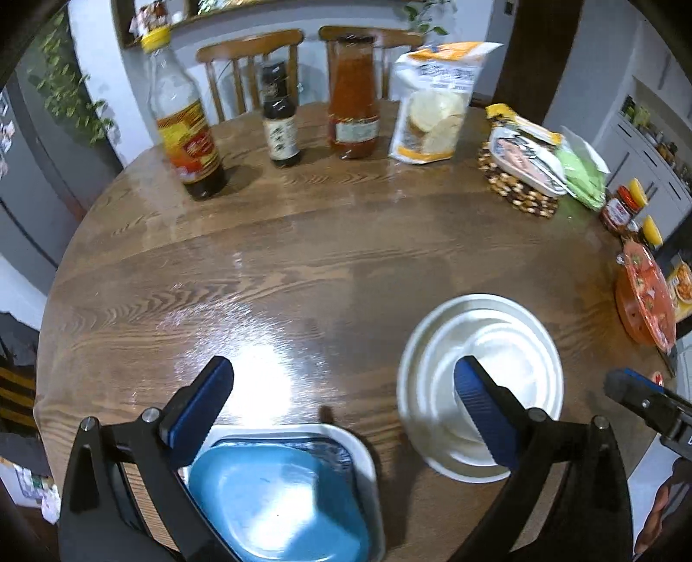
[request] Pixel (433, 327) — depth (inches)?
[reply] 7.0
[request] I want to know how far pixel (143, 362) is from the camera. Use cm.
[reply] 20.6
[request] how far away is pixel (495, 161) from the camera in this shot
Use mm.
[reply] 327
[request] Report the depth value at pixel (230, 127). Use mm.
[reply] 425
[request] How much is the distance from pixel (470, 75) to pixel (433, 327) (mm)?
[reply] 353
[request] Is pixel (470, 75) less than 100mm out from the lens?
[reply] no
